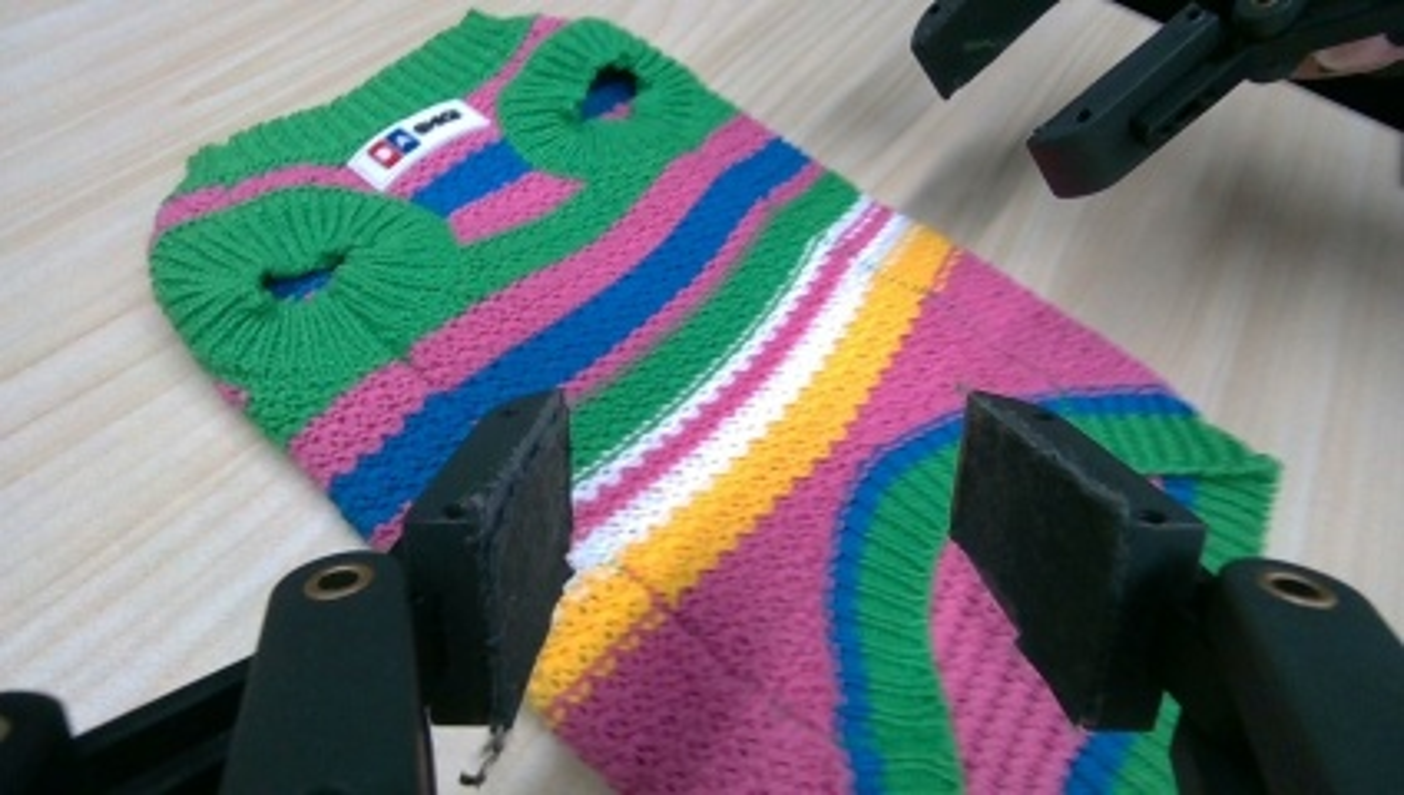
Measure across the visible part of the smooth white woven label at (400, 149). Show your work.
Real span: about 3.6 cm
Endpoints: (361, 174), (468, 107)
Span in the image = sqrt((468 - 361)^2 + (174 - 107)^2) = 126 px
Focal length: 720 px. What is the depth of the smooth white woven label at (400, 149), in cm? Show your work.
Depth = focal length * real span / span in the image = 720 * 3.6 / 126 = 20.6 cm
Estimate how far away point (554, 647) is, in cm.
13.2
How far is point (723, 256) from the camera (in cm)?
18.9
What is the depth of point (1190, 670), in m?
0.068
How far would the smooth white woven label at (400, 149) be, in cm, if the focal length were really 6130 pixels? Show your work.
Depth = focal length * real span / span in the image = 6130 * 3.6 / 126 = 175.1 cm
